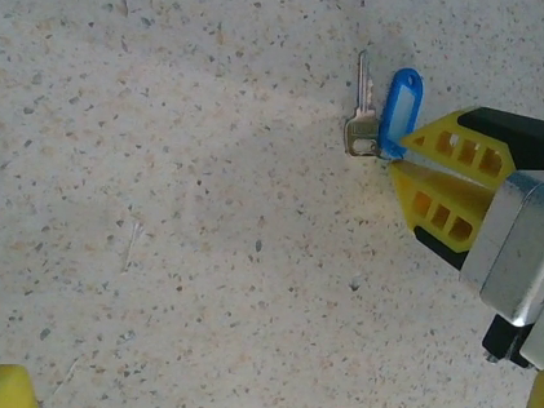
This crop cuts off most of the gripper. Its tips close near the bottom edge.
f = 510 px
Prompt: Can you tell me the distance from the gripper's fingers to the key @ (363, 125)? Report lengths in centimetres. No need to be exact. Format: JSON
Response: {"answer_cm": 18}

